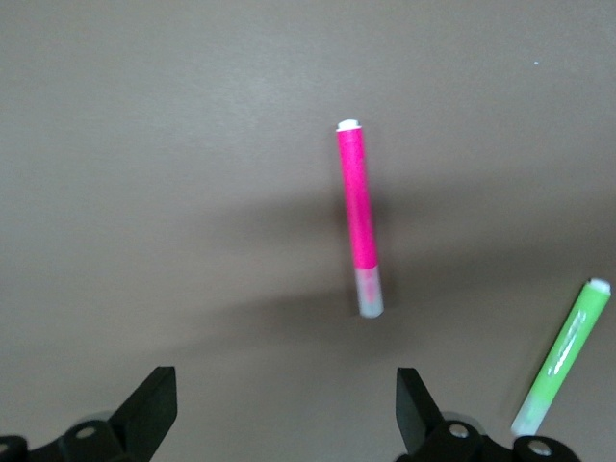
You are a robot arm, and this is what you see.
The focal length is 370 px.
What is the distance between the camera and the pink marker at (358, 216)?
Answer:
It's 9.7 inches away.
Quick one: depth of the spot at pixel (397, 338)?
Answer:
It's about 10.9 inches away.
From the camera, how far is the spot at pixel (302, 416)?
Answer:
11.5 inches from the camera.
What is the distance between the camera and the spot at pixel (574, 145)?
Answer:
Depth: 9.7 inches.
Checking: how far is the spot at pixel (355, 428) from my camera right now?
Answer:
About 11.7 inches from the camera.
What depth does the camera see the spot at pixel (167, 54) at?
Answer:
The camera is 9.1 inches from the spot at pixel (167, 54).
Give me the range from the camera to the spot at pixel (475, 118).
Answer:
It's 9.5 inches away.
